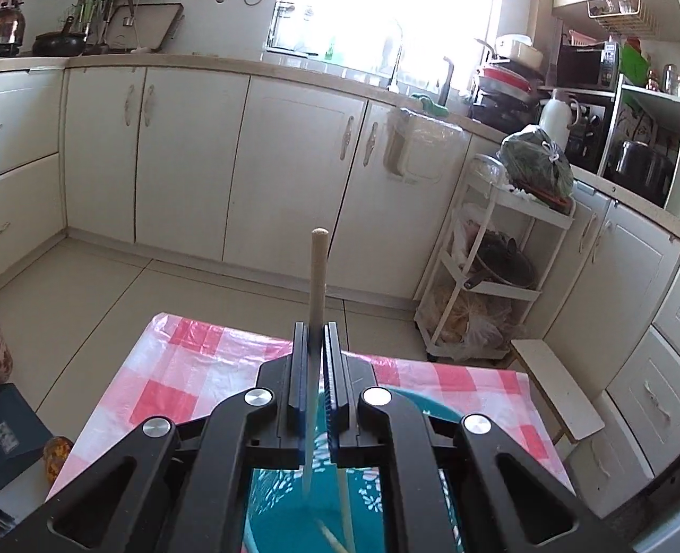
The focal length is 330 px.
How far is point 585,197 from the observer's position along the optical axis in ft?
2.714

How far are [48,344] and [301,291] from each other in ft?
3.034

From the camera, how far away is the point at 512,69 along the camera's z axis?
3.559 feet

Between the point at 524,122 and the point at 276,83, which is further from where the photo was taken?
the point at 524,122

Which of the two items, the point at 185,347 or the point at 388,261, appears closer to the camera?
the point at 185,347

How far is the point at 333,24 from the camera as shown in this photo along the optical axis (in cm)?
119.3

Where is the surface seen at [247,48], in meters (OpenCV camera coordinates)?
(-0.403, -1.037, 1.180)

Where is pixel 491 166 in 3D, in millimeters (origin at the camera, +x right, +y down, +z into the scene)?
(449, -309, 839)

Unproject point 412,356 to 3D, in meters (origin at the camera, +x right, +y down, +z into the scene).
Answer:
(0.254, 0.278, 1.100)

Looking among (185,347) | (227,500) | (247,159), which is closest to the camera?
(227,500)

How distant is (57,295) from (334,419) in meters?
1.192

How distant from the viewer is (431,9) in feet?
3.797

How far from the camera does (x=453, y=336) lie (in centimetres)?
103.1

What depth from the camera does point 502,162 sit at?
2.754 feet

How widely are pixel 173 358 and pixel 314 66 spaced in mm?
1432

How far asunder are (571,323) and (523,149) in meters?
0.559

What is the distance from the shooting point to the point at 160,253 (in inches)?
44.01

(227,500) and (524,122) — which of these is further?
(524,122)

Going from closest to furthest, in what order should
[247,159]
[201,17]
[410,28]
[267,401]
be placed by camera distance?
[267,401] < [247,159] < [201,17] < [410,28]

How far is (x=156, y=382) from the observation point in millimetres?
278

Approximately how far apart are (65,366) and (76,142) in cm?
81.7

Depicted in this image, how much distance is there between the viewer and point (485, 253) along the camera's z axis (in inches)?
40.64

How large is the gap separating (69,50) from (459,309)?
1765 millimetres
